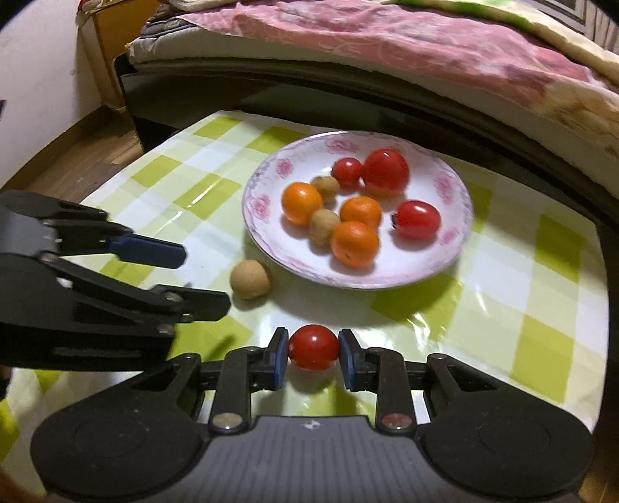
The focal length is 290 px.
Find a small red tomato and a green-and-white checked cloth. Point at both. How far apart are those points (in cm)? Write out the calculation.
Small red tomato: at (313, 347), depth ≈ 13.0 cm
Green-and-white checked cloth: at (522, 309), depth ≈ 17.7 cm
Difference in the image plane ≈ 16.0 cm
Depth difference = 17.7 − 13.0 = 4.7 cm
Total distance = √(difference in the image plane² + depth difference²) = √(16.0² + 4.7²) = 16.7 cm
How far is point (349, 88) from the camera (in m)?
0.281
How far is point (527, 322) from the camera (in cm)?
17.0
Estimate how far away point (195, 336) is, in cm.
18.8
